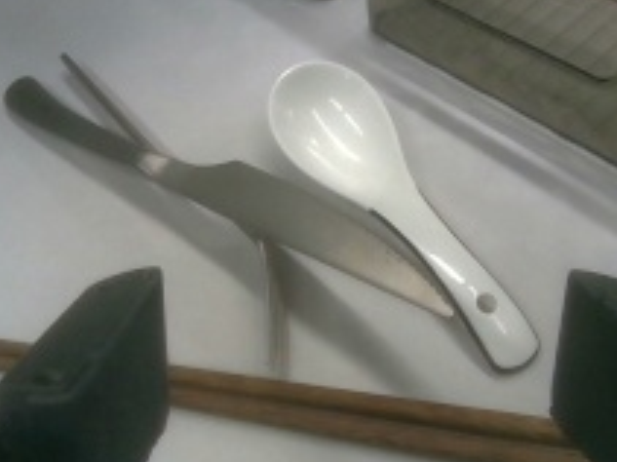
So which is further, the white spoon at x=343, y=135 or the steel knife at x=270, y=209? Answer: I think the white spoon.
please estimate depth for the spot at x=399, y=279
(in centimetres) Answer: 17.1 cm.
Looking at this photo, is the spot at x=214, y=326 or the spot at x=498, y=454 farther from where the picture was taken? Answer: The spot at x=214, y=326.
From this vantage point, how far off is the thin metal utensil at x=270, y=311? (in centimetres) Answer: About 20.8 cm.
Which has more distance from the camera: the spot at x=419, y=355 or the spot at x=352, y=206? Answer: The spot at x=352, y=206 lies farther out.
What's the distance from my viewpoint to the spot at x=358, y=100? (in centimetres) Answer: Somewhere near 24.0 cm.
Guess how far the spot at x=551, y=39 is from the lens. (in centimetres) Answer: 21.3 cm, roughly.
